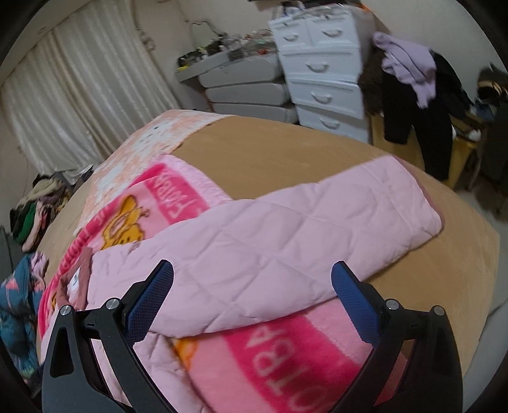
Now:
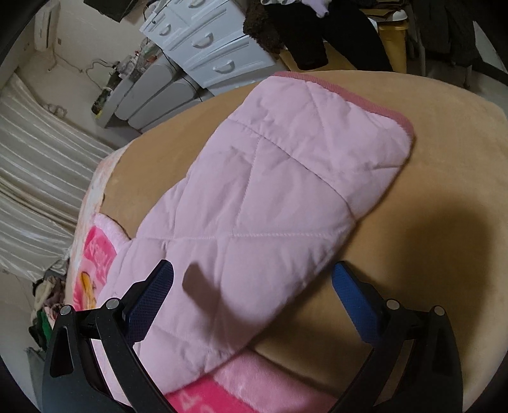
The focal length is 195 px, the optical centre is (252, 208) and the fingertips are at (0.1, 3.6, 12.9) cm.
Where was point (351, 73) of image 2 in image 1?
[428, 177]
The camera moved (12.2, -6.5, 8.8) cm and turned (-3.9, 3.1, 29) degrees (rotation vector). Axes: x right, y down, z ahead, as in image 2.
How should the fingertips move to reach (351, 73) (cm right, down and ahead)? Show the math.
In image 1: (428, 177)
Lens distortion: too large to triangulate
Depth by eye ≈ 14.6 cm
Right of the camera ≈ 10.3 cm
Down from the camera ≈ -13.9 cm
Offset = (right, down, depth) − fingertips = (10.3, -13.9, 14.6) − (0.1, 3.6, 12.9) = (10.2, -17.5, 1.7) cm
Is that point where the fingertips would close? no
